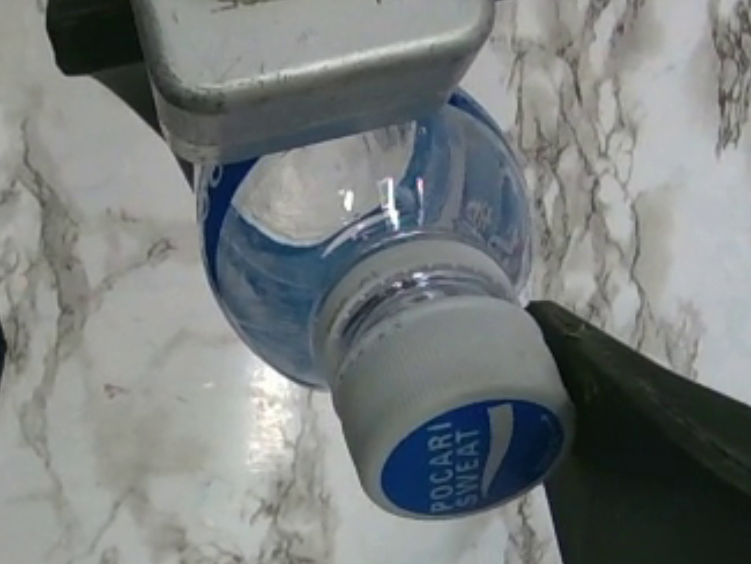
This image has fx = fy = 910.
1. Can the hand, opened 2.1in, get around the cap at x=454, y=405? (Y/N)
Y.
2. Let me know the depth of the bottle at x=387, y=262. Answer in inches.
Roughly 5.3in.
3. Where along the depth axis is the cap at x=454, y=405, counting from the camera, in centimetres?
The depth is 11.4cm.
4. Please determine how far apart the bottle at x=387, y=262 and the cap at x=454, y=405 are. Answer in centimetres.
Roughly 2.8cm.
